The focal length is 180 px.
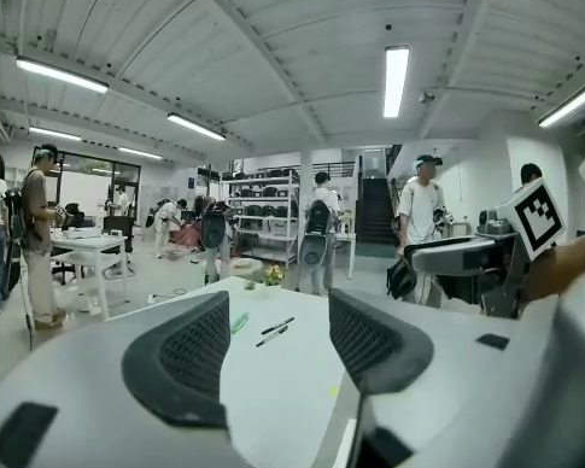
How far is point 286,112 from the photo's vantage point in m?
2.65

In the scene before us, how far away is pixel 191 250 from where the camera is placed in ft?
12.44

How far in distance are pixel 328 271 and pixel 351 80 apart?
2.53 m

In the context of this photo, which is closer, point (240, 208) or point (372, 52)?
point (372, 52)

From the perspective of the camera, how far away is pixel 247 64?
4.993ft

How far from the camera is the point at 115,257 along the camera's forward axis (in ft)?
4.84

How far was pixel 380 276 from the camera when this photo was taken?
3.19m

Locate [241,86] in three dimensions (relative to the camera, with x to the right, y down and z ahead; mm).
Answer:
(-673, -1987, 1920)

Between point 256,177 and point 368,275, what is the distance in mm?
3062

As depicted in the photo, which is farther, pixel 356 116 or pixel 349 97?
pixel 356 116

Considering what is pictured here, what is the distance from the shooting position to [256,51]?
1158 mm

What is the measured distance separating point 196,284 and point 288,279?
146.7 cm

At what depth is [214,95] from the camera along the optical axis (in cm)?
207.8

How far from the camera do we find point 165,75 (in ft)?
4.85

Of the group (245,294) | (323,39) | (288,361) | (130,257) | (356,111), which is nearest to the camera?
(288,361)

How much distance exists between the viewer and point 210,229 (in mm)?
2060

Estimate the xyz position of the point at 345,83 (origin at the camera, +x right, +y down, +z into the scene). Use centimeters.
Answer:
(73.2, -192.4, 185.7)

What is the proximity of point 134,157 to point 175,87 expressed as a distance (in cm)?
359.9

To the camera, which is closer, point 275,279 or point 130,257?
point 275,279

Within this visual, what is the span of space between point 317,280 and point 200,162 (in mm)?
4357

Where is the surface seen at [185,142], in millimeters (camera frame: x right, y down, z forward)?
(-2676, -2211, 3725)

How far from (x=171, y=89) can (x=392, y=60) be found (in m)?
2.78

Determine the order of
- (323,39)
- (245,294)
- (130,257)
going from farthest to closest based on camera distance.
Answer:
1. (130,257)
2. (323,39)
3. (245,294)
